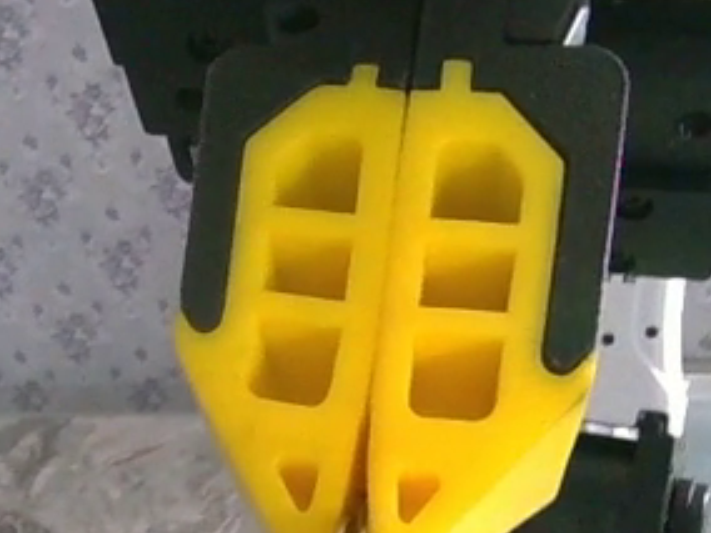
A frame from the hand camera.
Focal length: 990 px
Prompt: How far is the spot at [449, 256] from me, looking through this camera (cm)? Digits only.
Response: 12.0

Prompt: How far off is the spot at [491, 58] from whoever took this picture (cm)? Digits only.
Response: 12.6

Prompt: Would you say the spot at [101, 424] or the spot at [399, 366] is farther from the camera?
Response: spot at [101, 424]

